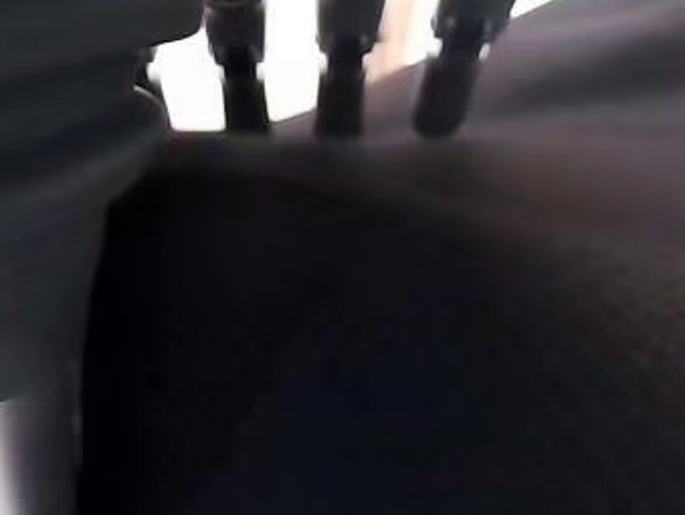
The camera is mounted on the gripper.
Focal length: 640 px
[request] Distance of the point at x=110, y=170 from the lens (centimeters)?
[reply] 6.1
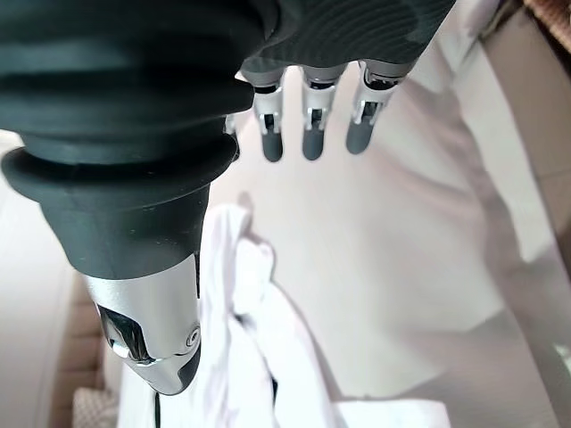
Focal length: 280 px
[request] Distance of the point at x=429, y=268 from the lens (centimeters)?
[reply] 27.5
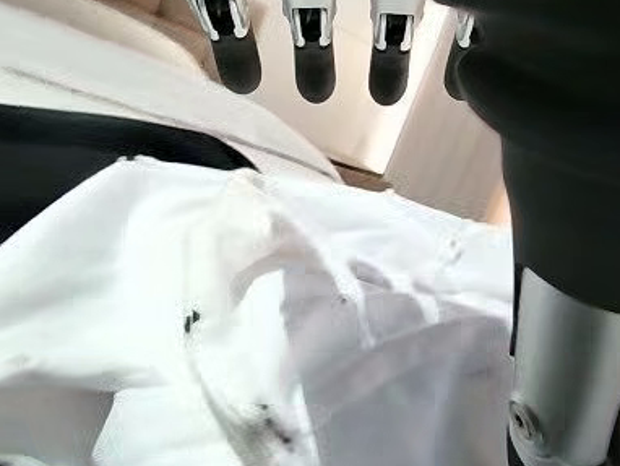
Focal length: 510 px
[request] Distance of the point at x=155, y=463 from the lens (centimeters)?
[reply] 10.3
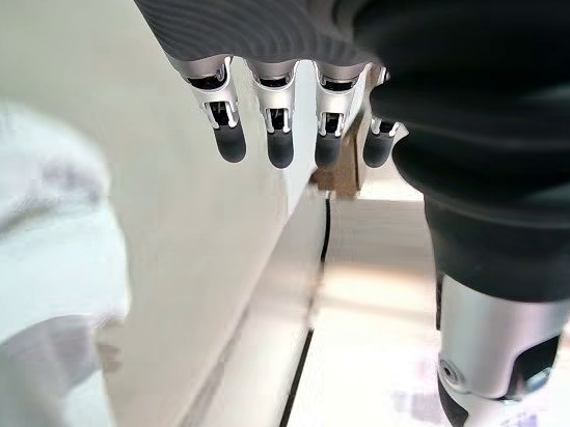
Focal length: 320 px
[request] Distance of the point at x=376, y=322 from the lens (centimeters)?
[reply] 226.4
